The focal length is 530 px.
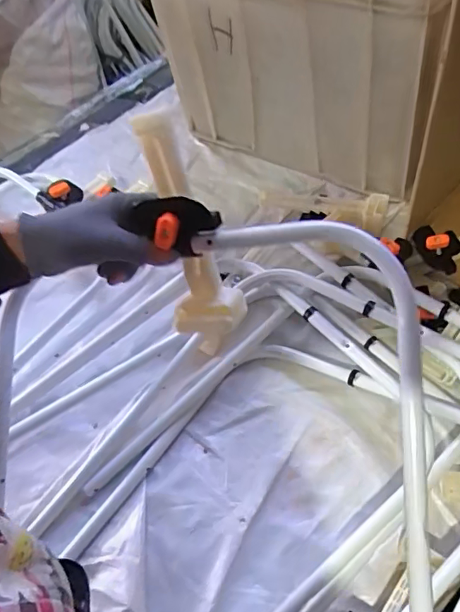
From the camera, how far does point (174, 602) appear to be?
0.542m

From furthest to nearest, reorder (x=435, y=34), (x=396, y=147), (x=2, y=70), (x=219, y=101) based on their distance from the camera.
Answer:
(x=2, y=70), (x=219, y=101), (x=396, y=147), (x=435, y=34)

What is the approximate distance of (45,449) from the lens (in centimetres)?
67.8

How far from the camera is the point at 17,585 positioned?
0.802ft

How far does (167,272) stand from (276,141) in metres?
0.315

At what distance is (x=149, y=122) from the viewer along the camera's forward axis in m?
0.435

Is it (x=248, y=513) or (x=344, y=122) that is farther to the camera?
(x=344, y=122)

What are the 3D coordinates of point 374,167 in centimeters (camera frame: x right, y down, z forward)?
(23.4, -22.2, 83.7)

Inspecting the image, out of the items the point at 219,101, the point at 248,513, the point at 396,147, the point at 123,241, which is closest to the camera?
the point at 123,241

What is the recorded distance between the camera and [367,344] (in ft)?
2.169

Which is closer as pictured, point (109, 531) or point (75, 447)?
point (109, 531)

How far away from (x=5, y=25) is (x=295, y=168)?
3.003 feet

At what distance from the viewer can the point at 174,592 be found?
1.799 feet

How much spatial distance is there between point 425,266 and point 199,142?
1.661ft

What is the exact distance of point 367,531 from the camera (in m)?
0.508

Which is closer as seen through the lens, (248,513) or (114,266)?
(114,266)

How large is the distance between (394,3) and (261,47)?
0.217 meters

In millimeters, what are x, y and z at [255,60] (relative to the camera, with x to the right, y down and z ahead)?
(42, -375, 820)

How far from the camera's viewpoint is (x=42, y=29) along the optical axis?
1.458 meters

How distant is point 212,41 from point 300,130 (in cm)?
19.2

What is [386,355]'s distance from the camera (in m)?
0.651

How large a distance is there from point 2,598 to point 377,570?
1.358 ft

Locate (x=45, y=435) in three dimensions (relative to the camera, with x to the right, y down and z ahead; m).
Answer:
(-0.232, 0.165, 0.680)
